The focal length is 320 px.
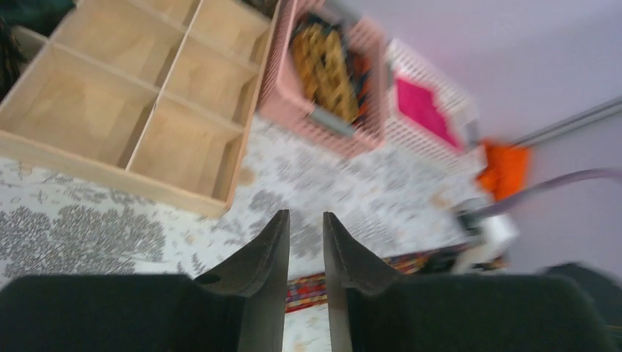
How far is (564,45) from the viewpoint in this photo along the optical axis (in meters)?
0.63

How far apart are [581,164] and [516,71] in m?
0.29

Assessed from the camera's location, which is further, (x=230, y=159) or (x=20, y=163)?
(x=230, y=159)

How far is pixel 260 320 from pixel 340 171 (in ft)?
1.60

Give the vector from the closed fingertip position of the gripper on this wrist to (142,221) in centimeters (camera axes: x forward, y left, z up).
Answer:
(20.2, 18.8, -2.8)

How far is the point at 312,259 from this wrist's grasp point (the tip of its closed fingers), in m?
0.33

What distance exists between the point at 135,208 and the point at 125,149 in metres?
0.07

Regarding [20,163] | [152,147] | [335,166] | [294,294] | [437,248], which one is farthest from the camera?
[437,248]

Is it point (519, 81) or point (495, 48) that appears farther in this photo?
point (519, 81)

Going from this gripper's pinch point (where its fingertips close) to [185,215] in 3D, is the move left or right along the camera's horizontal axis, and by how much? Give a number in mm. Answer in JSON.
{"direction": "left", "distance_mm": 152}

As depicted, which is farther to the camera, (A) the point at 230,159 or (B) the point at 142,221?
(A) the point at 230,159

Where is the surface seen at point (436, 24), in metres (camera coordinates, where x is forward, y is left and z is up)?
(0.631, -0.251, 0.312)

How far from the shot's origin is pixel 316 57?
54.8 centimetres

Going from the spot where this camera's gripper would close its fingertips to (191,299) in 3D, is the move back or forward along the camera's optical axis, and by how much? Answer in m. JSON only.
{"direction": "back", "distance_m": 0.108}

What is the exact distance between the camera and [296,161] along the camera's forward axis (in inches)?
20.02

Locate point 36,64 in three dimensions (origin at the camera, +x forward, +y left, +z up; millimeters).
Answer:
(303, 268, 112)

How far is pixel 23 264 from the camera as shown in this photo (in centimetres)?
28.3

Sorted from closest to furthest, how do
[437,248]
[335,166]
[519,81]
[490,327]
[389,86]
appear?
1. [490,327]
2. [335,166]
3. [389,86]
4. [437,248]
5. [519,81]

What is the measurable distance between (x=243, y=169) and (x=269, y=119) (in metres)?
0.10

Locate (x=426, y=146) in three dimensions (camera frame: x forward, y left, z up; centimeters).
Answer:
(65.4, -23.7, 6.9)

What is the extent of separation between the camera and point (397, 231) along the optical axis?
59.2cm

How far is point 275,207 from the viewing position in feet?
1.50

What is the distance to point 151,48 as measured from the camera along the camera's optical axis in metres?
0.42

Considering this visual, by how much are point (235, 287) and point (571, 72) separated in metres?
0.89

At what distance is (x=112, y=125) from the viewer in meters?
0.36

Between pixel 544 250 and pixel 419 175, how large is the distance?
384mm

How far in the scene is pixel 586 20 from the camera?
1.924 ft
